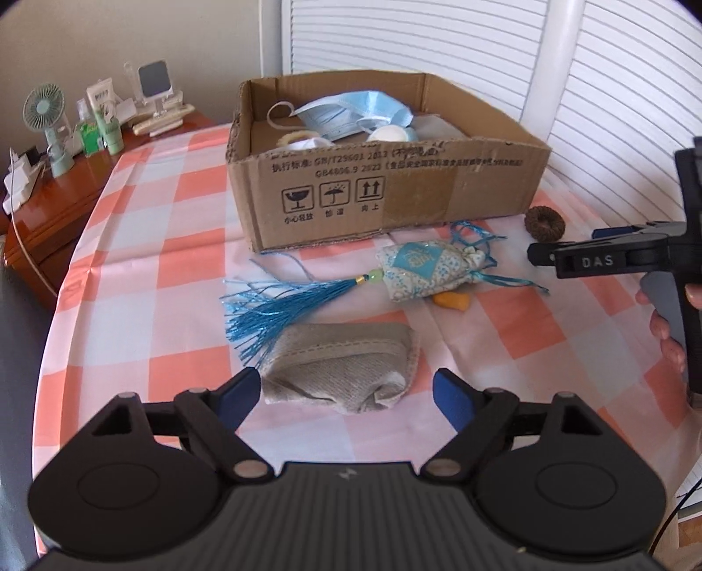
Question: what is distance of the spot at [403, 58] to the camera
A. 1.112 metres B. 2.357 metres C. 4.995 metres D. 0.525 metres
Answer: D.

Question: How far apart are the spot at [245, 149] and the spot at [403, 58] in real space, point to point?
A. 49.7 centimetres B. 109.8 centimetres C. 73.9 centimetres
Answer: A.

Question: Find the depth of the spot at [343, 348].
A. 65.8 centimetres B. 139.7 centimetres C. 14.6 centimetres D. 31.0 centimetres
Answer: C.

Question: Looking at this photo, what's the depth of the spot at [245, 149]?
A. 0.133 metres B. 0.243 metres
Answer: B.

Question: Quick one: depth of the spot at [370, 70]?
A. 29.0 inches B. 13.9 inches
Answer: B.

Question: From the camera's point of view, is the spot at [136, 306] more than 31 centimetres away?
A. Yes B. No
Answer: B.

